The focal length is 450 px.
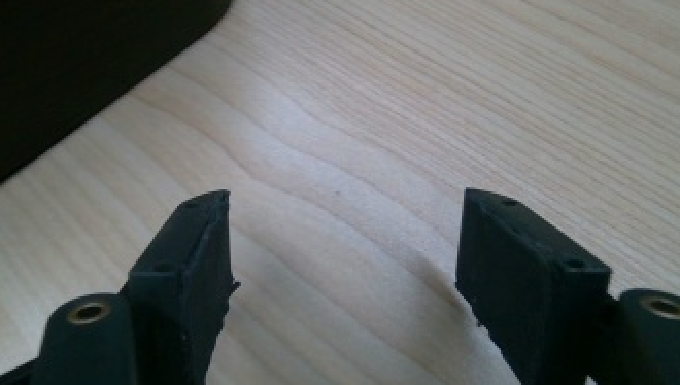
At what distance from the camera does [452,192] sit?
128 mm

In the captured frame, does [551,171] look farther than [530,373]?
Yes

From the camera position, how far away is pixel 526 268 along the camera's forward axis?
0.240 feet

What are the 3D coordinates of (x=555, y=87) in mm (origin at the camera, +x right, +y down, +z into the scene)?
(69, -34, 149)

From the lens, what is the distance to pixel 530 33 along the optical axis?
0.160 meters

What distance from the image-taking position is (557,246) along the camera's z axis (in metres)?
0.072

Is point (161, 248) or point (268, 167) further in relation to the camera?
point (268, 167)

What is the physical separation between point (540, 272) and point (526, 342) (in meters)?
0.013

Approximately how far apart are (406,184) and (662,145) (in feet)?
0.257

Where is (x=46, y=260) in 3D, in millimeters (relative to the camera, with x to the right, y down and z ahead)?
(-77, 18, 112)

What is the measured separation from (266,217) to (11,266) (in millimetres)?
68

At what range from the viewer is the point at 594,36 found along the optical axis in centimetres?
16.1

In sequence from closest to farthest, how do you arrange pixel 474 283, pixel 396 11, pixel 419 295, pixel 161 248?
pixel 161 248, pixel 474 283, pixel 419 295, pixel 396 11

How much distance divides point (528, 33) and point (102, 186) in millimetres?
148

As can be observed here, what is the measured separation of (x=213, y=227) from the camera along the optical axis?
7.8 cm

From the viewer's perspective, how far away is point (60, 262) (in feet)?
0.368

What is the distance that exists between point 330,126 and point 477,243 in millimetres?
65

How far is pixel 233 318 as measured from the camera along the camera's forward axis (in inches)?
4.25

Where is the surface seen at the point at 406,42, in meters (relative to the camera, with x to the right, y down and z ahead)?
(0.023, -0.052, 0.156)

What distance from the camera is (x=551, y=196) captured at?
12.9 cm

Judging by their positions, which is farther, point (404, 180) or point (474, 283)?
point (404, 180)

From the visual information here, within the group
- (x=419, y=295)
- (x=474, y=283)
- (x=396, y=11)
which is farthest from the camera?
(x=396, y=11)

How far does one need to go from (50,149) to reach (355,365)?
0.353ft
